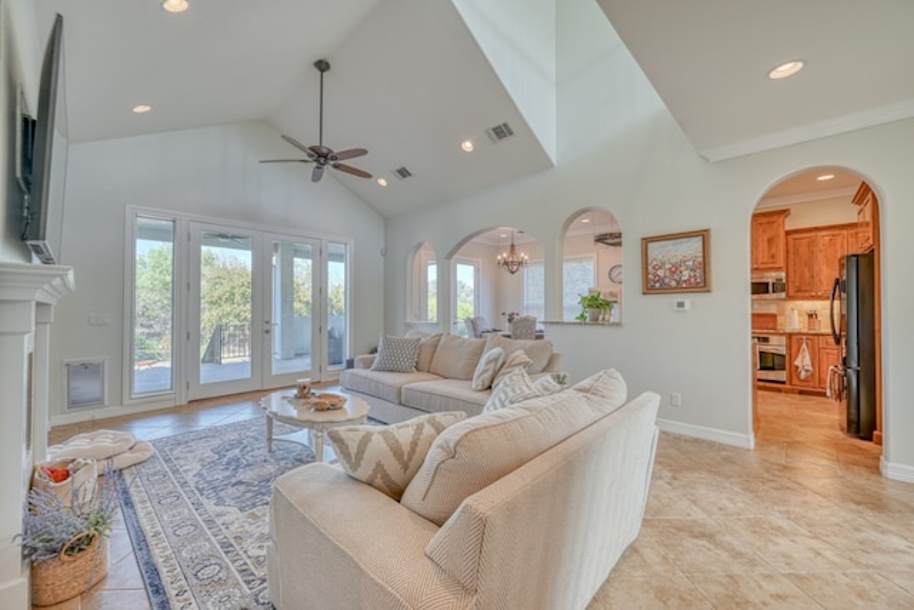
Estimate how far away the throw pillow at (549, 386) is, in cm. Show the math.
Opposite edges: (540, 376), (553, 393)
Real span: about 9.9 cm
Span in pixels = sqrt((553 - 540)^2 + (393 - 376)^2) = 21 px
Focal length: about 410 px
Distance from the camera = focal length * real span / span in pixels = 410 * 9.9 / 21 = 193.3 cm
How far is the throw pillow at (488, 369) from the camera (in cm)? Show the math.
Opposite edges: (498, 347), (476, 391)
Real span: about 44.8 cm
Span in pixels = sqrt((498 - 476)^2 + (391 - 347)^2) = 49 px
Distance from the camera = focal length * real span / span in pixels = 410 * 44.8 / 49 = 374.9 cm
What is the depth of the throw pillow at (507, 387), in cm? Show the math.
Opposite edges: (482, 411), (538, 390)
Real span: about 28.1 cm
Span in pixels = sqrt((538 - 482)^2 + (411 - 390)^2) = 60 px
Distance from the camera = focal length * real span / span in pixels = 410 * 28.1 / 60 = 192.0 cm
